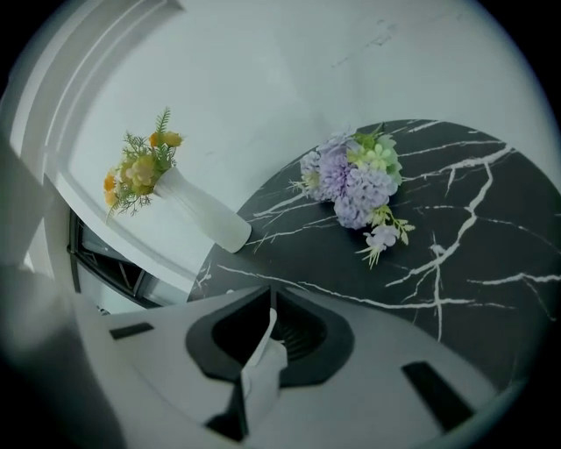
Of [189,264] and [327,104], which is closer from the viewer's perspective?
[327,104]

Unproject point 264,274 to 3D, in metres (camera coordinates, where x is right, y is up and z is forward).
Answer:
(-0.020, -0.082, 0.210)

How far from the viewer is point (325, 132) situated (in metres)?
0.450

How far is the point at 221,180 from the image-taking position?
1.570 feet

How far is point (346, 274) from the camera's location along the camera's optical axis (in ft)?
0.405

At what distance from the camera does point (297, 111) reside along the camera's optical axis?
0.417 metres

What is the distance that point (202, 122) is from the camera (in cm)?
36.4

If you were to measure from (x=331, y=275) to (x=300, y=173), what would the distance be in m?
0.294

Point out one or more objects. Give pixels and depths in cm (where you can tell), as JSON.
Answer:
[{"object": "table", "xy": [472, 255]}, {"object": "purple flowers", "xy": [355, 180], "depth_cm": 11.1}, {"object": "vase", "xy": [205, 216], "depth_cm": 26.4}]

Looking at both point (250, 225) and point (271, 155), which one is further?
point (271, 155)

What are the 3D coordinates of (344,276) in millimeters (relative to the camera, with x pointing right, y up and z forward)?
(71, -54, 124)

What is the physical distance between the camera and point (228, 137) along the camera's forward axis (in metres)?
0.414

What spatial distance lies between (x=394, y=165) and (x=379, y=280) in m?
0.129

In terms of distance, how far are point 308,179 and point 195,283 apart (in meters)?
0.474

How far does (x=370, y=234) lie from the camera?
0.377ft

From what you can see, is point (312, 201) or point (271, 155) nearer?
point (312, 201)

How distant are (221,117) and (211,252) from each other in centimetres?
49.7

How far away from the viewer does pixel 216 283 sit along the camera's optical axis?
299mm
